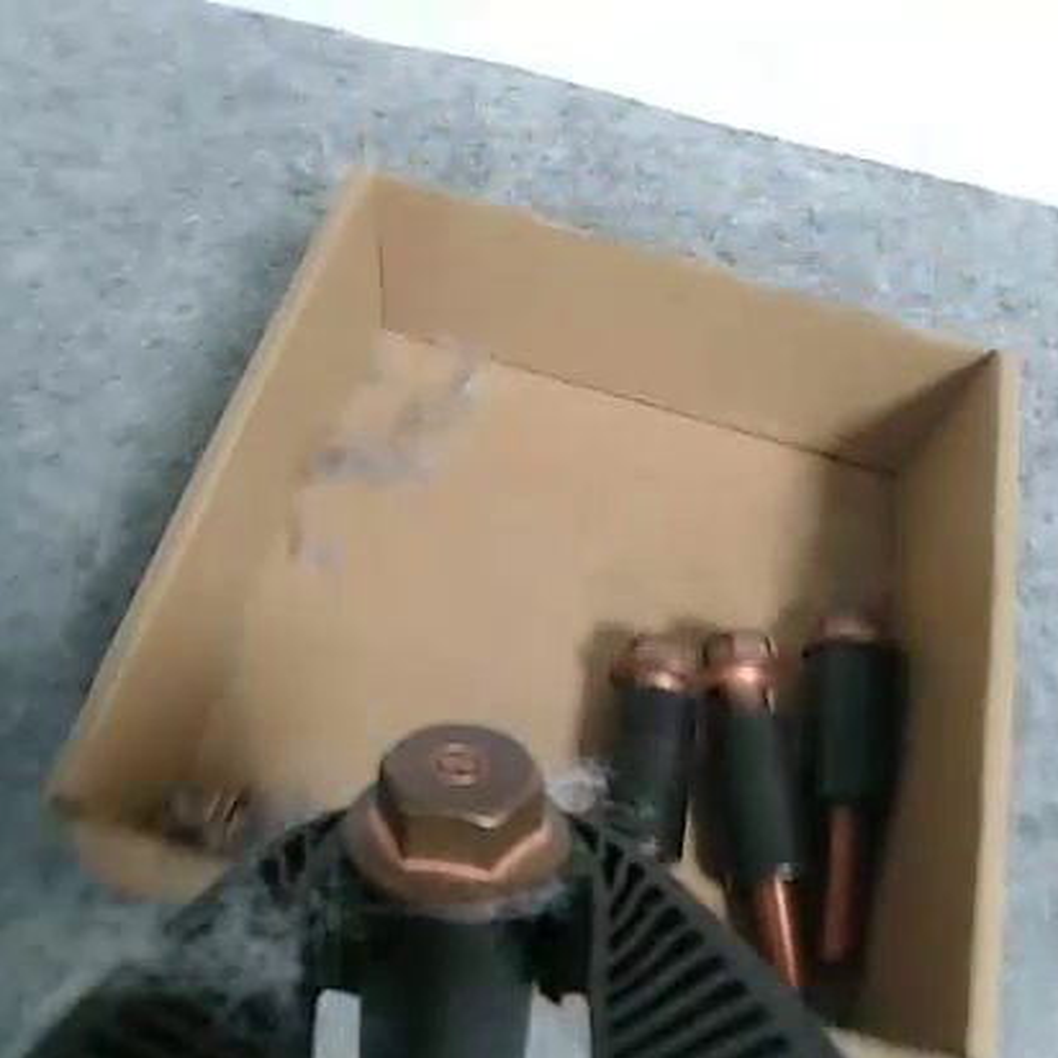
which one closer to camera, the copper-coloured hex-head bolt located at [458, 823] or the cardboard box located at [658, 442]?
the copper-coloured hex-head bolt
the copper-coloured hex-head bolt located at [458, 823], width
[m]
0.019 m
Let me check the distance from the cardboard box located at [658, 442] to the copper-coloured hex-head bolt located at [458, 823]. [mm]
202 mm
